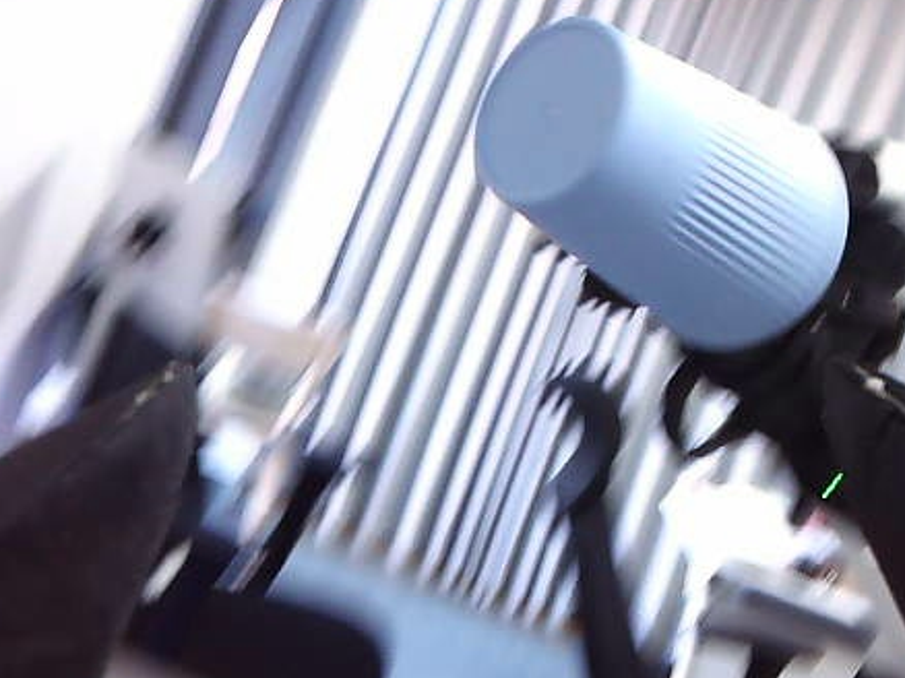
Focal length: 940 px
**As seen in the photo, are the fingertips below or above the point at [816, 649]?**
above

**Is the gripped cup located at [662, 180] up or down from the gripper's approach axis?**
down

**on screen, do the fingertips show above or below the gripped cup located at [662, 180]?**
below

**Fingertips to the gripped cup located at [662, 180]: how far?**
29.3 cm

